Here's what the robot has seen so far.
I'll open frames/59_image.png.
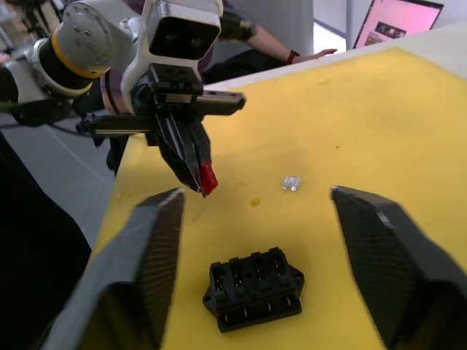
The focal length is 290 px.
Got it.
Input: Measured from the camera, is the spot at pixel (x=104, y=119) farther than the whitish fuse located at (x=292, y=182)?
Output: Nope
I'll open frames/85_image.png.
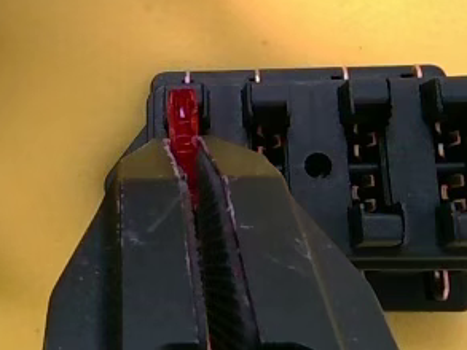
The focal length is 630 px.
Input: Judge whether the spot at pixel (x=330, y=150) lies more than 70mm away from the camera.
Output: Yep
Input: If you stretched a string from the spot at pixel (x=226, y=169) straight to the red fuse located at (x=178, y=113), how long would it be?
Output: 34mm
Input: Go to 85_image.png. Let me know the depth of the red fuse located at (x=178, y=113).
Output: 118mm
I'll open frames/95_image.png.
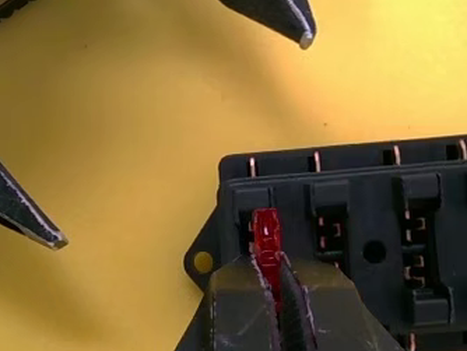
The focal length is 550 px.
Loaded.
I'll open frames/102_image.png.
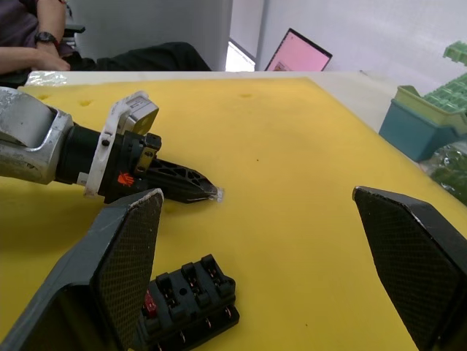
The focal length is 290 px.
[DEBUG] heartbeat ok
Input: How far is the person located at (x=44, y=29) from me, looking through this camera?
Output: 883mm
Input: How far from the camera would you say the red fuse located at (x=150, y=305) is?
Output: 169mm
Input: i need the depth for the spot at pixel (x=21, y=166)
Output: 213mm
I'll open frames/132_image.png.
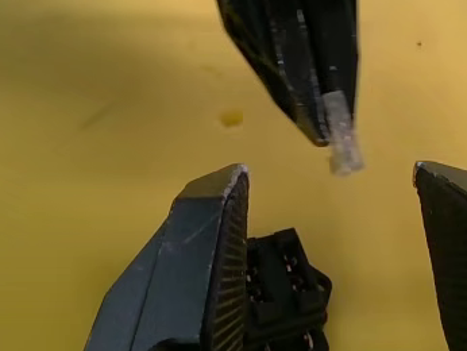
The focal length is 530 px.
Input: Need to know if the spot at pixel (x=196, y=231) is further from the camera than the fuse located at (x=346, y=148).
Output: Nope
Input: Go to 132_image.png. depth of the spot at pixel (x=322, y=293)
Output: 204mm
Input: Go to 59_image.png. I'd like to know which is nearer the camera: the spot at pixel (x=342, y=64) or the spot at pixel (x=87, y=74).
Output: The spot at pixel (x=87, y=74)
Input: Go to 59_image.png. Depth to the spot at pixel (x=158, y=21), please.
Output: 180mm
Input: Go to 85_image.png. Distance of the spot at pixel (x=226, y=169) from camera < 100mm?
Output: Yep
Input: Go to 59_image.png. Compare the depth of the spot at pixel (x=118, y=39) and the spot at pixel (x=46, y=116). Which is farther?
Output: The spot at pixel (x=46, y=116)
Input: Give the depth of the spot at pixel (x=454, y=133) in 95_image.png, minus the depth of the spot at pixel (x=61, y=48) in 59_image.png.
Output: -131mm
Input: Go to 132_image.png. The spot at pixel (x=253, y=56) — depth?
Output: 121mm
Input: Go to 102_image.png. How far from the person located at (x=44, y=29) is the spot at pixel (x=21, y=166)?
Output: 918mm
